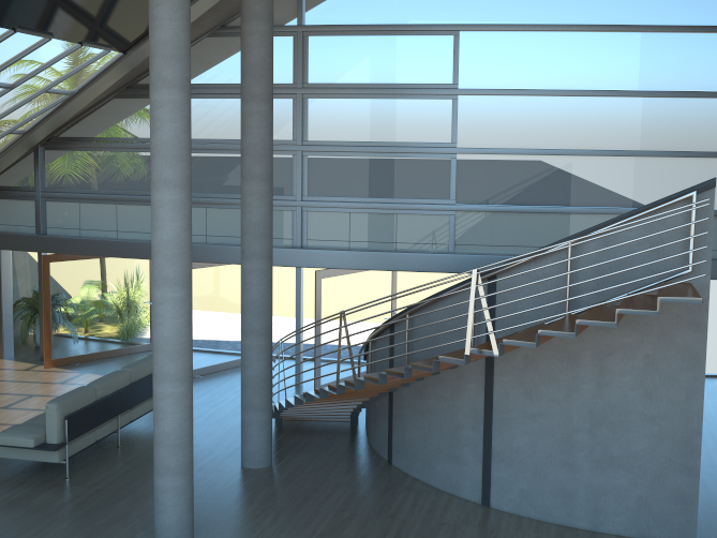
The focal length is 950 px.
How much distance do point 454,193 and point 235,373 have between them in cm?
496

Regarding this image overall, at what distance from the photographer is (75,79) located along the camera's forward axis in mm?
14353

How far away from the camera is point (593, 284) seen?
944cm

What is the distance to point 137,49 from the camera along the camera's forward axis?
1414 cm

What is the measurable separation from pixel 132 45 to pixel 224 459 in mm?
6293

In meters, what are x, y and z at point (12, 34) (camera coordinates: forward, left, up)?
(11.61, 4.20, 2.84)

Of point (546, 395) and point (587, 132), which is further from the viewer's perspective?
point (587, 132)

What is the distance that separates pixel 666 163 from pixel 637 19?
2.20 metres

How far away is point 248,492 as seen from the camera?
1078 centimetres

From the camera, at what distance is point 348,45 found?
48.3 feet

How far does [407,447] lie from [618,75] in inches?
263

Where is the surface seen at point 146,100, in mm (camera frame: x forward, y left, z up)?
(15843, 3519, 2804)

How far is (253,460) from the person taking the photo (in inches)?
455

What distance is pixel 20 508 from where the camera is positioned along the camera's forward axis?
404 inches

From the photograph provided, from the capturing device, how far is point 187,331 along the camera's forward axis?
9.16m

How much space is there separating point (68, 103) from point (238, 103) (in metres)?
2.65

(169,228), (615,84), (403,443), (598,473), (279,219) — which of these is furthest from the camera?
(279,219)

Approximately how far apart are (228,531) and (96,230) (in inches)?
322

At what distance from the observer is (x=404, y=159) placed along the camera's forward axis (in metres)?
14.8

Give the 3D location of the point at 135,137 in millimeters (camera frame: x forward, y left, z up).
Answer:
(15987, 3726, 2199)

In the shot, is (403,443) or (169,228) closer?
(169,228)

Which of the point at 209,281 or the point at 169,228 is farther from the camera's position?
the point at 209,281

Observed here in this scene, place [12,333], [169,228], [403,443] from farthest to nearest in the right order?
[12,333] → [403,443] → [169,228]
